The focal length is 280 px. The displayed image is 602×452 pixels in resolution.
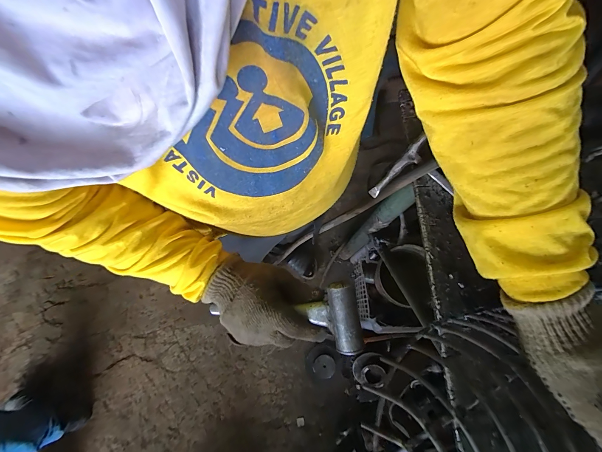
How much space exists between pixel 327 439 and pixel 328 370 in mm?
223

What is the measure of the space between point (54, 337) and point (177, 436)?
24.77 inches

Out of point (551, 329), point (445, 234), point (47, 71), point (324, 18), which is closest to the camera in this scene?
point (47, 71)

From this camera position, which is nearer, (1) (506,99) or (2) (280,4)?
(2) (280,4)

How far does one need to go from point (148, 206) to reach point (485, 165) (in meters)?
0.349

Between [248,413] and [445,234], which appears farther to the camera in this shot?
[248,413]

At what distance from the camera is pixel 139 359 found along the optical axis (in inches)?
43.92

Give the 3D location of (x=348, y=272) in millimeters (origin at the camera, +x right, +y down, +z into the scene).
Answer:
(202, 199, 1191)

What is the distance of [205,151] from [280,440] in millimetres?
1157

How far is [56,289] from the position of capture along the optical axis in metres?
1.181

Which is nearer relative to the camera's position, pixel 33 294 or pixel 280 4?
pixel 280 4

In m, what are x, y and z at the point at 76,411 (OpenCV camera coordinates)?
(-0.800, 0.661, 1.000)

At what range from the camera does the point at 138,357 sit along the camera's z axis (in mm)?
1116

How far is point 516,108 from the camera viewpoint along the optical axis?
19.7 centimetres

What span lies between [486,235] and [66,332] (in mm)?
1481

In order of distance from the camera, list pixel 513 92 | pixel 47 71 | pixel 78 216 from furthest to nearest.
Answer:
pixel 78 216, pixel 513 92, pixel 47 71

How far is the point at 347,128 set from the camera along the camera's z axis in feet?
0.842

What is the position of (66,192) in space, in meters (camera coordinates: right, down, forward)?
(-0.223, -0.032, 0.267)

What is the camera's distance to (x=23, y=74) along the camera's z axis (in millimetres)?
125

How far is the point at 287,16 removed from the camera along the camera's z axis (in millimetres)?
158

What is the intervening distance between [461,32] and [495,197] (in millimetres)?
123

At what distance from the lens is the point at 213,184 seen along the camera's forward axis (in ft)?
0.867

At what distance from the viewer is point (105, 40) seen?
0.439 feet
